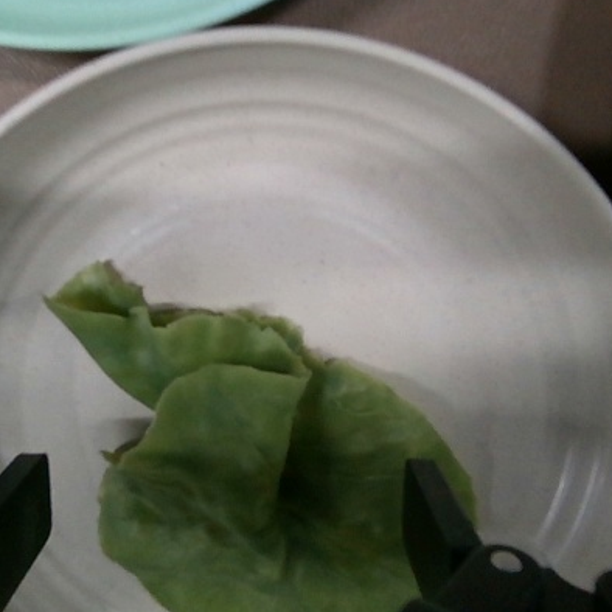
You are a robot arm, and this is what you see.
Which horizontal direction does the beige plate seen at <385, 221> take toward the lettuce seen at <261, 485> in this image, right or left?
Left
If the robot picked up the lettuce seen at <261, 485> and carried it over to the beige plate seen at <385, 221>, would it move up or down in the image?
Up
